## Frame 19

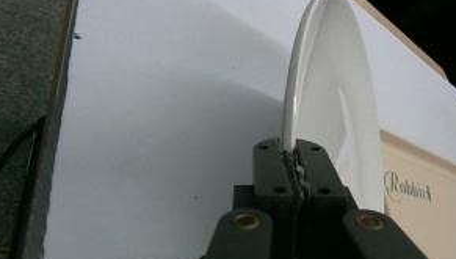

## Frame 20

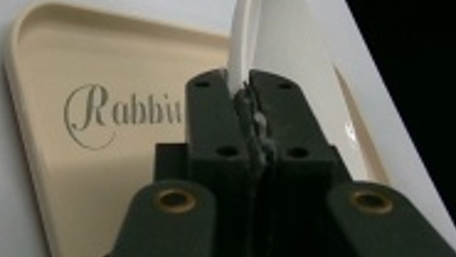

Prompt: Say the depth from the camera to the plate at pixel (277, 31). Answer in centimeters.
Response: 21cm

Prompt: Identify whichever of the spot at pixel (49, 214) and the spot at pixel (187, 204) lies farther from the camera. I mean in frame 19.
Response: the spot at pixel (187, 204)

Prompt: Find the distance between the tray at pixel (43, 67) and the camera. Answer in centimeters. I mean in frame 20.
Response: 23cm

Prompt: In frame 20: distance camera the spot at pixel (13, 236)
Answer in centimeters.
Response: 19cm

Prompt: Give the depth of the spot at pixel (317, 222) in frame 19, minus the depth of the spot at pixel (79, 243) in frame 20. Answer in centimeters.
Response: -14cm

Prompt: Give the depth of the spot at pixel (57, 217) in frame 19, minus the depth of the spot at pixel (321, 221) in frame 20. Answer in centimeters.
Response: 5cm

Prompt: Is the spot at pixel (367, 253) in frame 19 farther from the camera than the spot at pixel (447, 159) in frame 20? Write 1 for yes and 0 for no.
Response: 0

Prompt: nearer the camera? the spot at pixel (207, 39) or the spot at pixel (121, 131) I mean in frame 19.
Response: the spot at pixel (121, 131)

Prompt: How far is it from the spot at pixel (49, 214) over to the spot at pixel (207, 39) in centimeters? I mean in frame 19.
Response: 15cm

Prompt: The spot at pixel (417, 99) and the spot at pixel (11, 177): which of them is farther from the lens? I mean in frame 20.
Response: the spot at pixel (417, 99)

